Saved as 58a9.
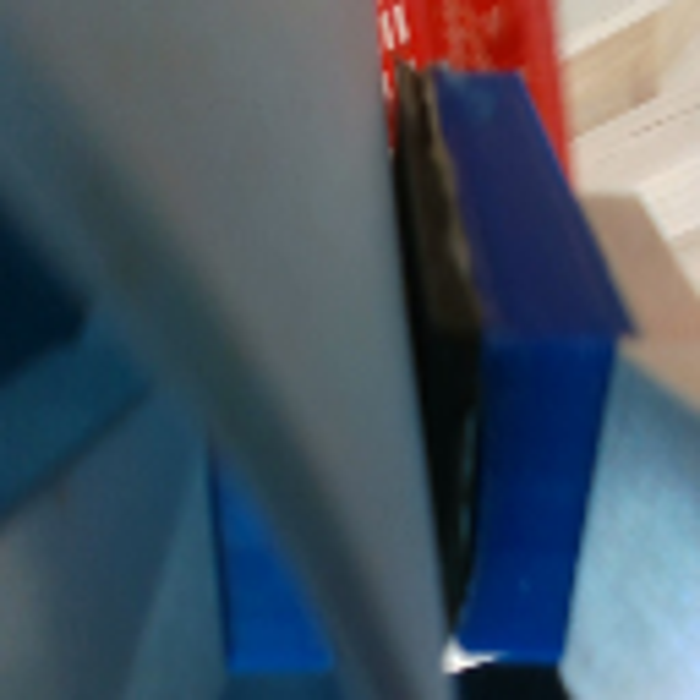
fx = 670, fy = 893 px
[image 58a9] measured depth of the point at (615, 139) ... 38.9 centimetres
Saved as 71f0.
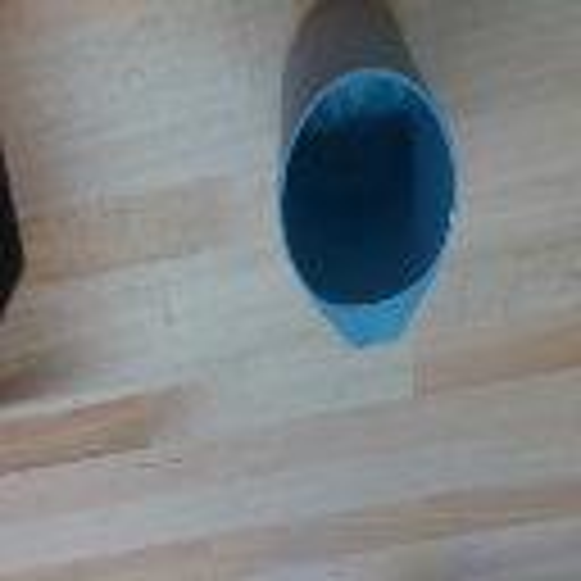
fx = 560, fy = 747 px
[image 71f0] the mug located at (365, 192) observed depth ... 33.4 centimetres
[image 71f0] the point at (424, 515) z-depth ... 44.3 centimetres
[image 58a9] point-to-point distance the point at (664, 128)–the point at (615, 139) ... 2.7 centimetres
